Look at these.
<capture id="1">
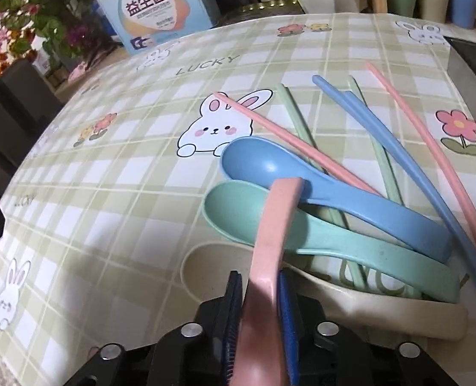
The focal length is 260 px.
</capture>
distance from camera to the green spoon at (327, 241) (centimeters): 12.0
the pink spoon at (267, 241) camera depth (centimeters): 11.8
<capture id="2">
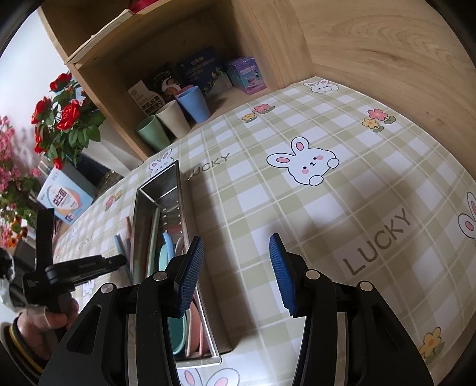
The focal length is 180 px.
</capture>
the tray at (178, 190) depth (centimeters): 23.8
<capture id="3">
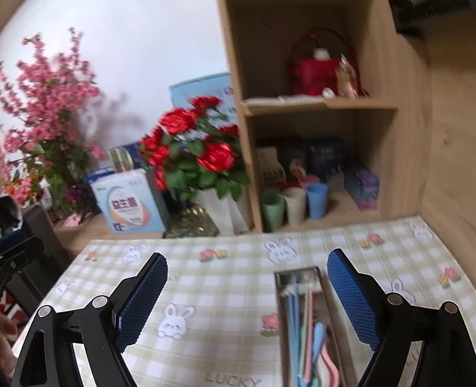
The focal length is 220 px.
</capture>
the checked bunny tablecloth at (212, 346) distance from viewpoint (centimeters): 34.1
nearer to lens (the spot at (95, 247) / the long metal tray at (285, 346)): long metal tray at (285, 346)
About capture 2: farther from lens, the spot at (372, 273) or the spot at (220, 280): spot at (220, 280)
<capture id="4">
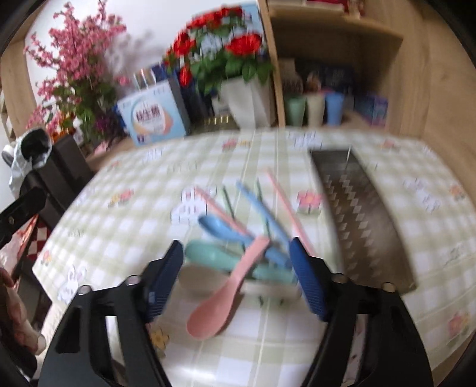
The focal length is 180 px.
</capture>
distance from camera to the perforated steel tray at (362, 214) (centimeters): 23.9
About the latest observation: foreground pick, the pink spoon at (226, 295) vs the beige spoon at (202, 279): pink spoon
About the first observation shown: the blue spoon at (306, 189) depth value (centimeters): 14.2
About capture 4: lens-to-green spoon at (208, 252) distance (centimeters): 22.6
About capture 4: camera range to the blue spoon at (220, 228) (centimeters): 27.0
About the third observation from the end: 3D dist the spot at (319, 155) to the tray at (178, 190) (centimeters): 19.6
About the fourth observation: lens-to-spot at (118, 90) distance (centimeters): 80.3
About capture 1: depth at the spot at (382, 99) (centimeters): 18.8
